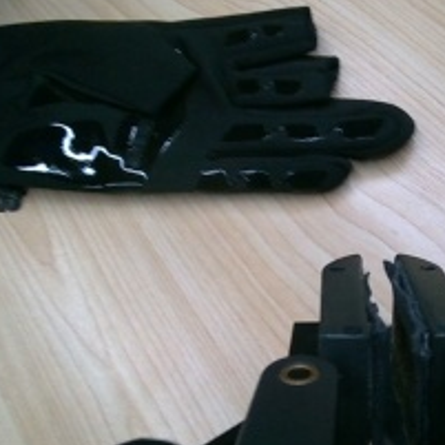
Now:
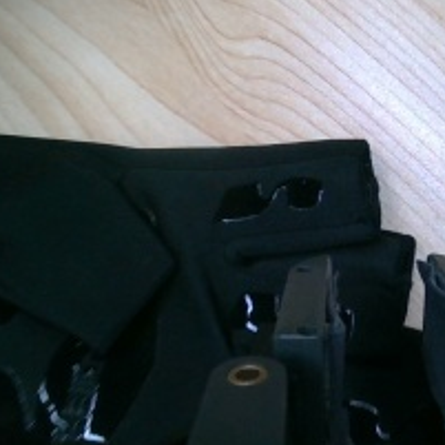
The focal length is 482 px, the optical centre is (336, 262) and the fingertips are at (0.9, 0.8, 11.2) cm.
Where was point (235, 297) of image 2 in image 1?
[235, 82]
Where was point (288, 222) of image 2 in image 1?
[264, 45]
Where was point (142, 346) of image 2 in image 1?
[179, 117]
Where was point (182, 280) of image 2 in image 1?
[202, 76]
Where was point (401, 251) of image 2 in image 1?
[330, 62]
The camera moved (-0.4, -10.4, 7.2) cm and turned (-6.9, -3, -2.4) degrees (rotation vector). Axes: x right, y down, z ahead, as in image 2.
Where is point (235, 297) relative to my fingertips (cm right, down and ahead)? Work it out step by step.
Match in image 1: (235, 82)
Lens distortion: small
Corrected for the turn = (235, 82) rotated by (6.9, 3, 2.4) degrees = (265, 11)
Disparity in y = 11 − 297 = -286 px
Pixels from centre = 11 − 262 = -251 px
Depth = (focal length × move down − pixels from centre × move ahead) ÷ disparity = (482 × (-10.4) − (-251) × 7.2) ÷ (-286) = (-5012.8 − (-1807.2)) ÷ (-286) = -3205.6 ÷ (-286) = 11.2 cm
Right of the camera = (x − centre x) × depth ÷ focal length = (235 − 336) × 11.2 ÷ 482 = -2.3 cm
Down from the camera = (y − centre y) × depth ÷ focal length = (297 − 262) × 11.2 ÷ 482 = 0.8 cm
Offset = (right, down, depth) − fingertips = (-2.3, 0.8, 11.2) − (0.9, 0.8, 11.2) = (-3.2, 0.0, 0.0) cm
Is that point where the fingertips would close? maybe
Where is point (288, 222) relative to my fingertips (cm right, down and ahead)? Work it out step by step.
Match in image 1: (264, 45)
Lens distortion: small
Corrected for the turn = (264, 45) rotated by (6.9, 3, 2.4) degrees = (297, -30)
Disparity in y = -30 − 222 = -252 px
Pixels from centre = -30 − 262 = -292 px
Depth = (focal length × move down − pixels from centre × move ahead) ÷ disparity = (482 × (-10.4) − (-292) × 7.2) ÷ (-252) = (-5012.8 − (-2102.4)) ÷ (-252) = -2910.4 ÷ (-252) = 11.5 cm
Right of the camera = (x − centre x) × depth ÷ focal length = (288 − 336) × 11.5 ÷ 482 = -1.1 cm
Down from the camera = (y − centre y) × depth ÷ focal length = (222 − 262) × 11.5 ÷ 482 = -1.0 cm
Offset = (right, down, depth) − fingertips = (-1.1, -1.0, 11.5) − (0.9, 0.8, 11.2) = (-2.0, -1.8, 0.3) cm
Is that point where the fingertips would close? maybe
